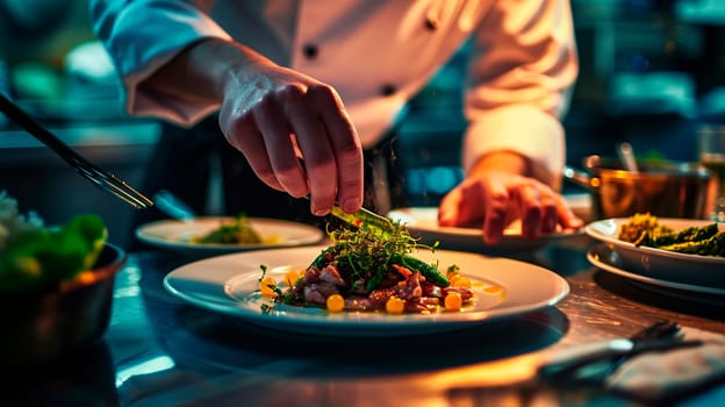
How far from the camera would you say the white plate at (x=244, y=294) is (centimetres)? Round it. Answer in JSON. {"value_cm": 94}
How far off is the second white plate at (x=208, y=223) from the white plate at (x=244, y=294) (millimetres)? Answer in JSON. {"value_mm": 415}
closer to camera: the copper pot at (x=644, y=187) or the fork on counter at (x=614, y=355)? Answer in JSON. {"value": "fork on counter"}
